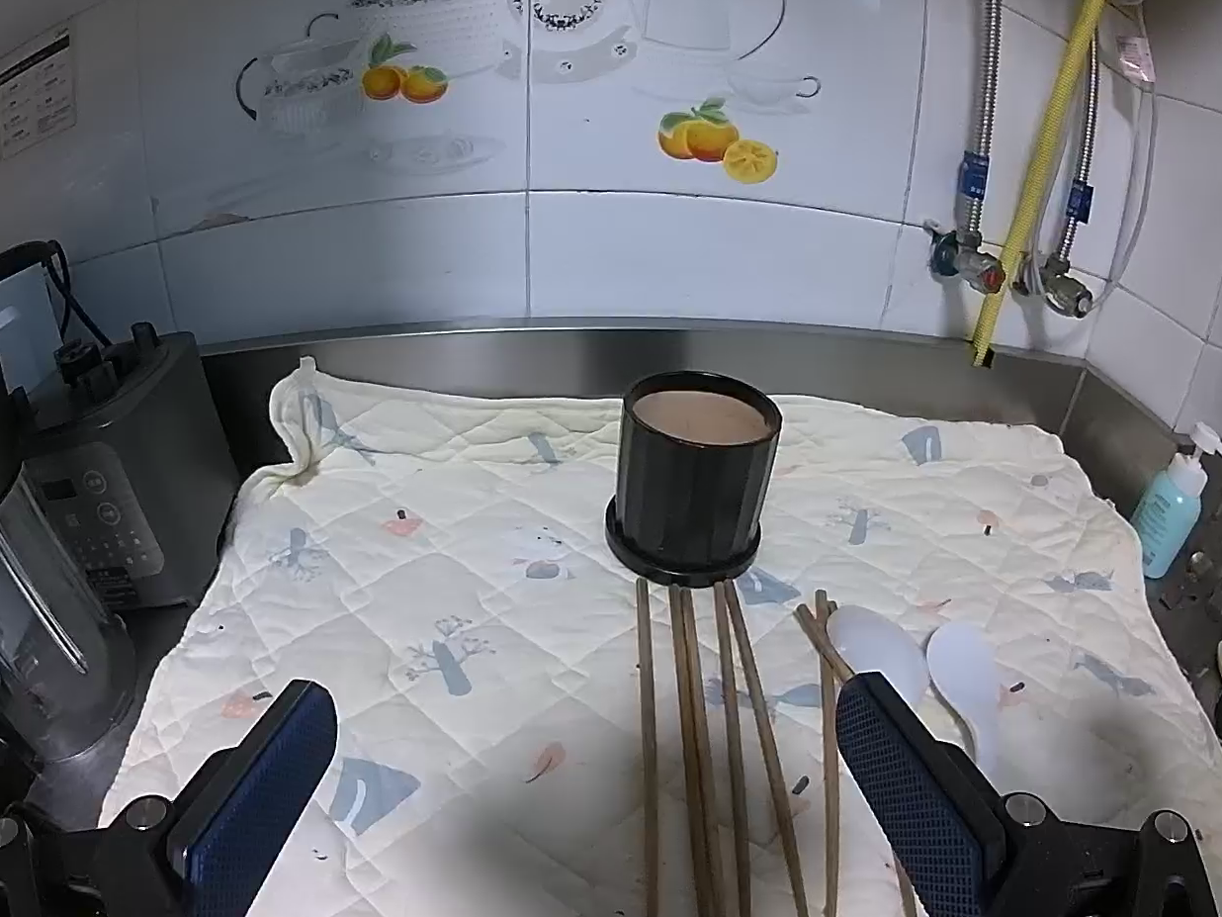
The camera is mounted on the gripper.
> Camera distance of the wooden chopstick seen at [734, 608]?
38.7 cm
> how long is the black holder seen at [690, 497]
15.2 cm
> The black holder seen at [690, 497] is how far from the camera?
36.6 cm
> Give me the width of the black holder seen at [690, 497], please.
9.6 cm
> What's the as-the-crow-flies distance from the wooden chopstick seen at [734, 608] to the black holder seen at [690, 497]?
8.3 cm
